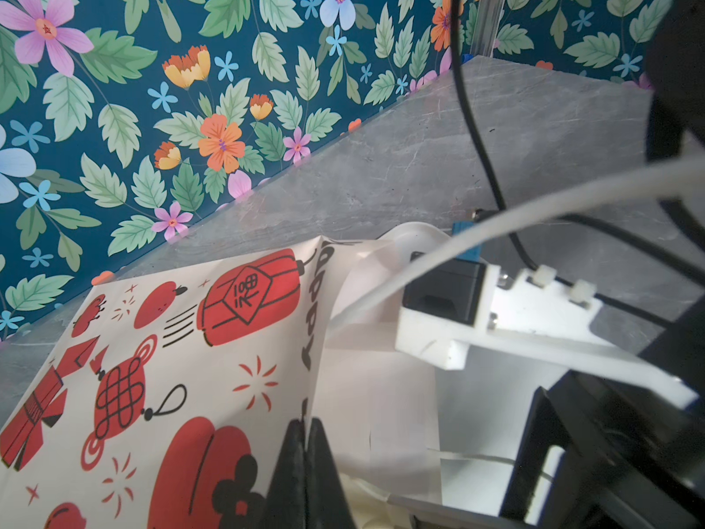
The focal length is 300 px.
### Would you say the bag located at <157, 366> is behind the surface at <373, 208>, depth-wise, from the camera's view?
No

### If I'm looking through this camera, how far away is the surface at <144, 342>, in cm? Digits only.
16.4

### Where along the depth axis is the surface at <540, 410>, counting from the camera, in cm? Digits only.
15.7

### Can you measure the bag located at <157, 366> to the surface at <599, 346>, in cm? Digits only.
19.7

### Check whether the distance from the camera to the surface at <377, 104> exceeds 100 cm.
No

